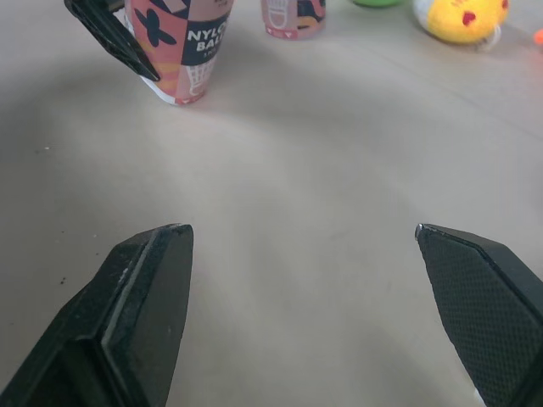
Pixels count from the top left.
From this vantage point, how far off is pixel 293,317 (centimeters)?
Approximately 15.7 cm.
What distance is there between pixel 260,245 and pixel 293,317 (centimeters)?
Approximately 4.6 cm.
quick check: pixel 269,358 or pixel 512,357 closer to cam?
Pixel 512,357.
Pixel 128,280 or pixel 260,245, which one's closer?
Pixel 128,280.
